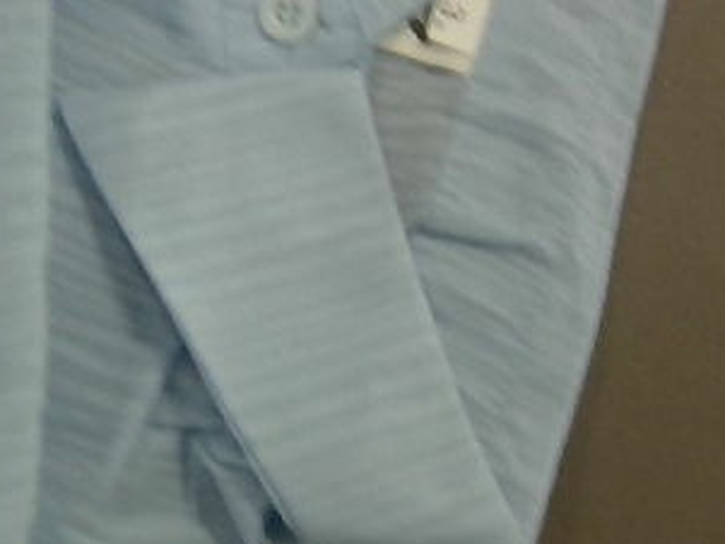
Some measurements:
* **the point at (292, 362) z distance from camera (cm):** 21.2
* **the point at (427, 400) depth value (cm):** 21.9
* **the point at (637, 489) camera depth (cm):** 23.6
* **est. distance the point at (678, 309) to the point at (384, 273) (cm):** 6.8
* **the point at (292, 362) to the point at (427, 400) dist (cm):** 2.8
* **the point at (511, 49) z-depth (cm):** 25.1
